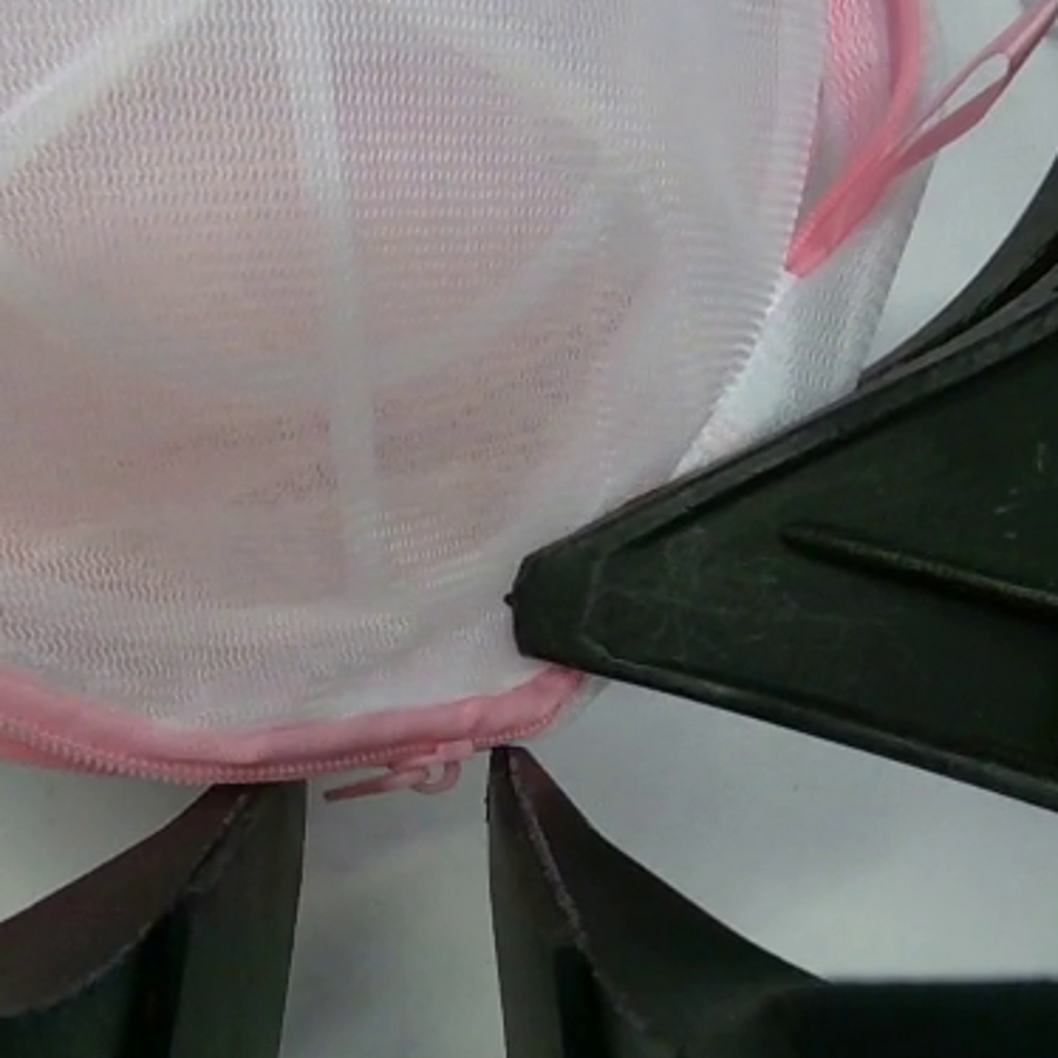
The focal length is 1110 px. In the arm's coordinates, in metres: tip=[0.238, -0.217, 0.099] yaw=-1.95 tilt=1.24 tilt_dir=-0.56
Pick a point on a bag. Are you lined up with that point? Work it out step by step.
Bag: at (97, 349)
Where the gripper would land, going straight down: (393, 764)
Error right in the image: about -0.050 m
Error up in the image: about 0.030 m
Image right, in the arm's axes = (cos(yaw), sin(yaw)) = (cos(-1.95), sin(-1.95)) = (-0.370, -0.929)
Image up, in the arm's axes = (-sin(yaw), cos(yaw)) = (0.929, -0.370)
Move = error right * image right + error up * image up = -0.050 * (-0.370, -0.929) + 0.030 * (0.929, -0.370) = (0.046, 0.035) m
New position = tip + move = (0.238, -0.217) + (0.046, 0.035) = (0.284, -0.182) m
Length of the move = sqrt(0.046^2 + 0.035^2) = 0.058 m
Lined up (within 0.02 m)? 0.058 >= 0.02, so no
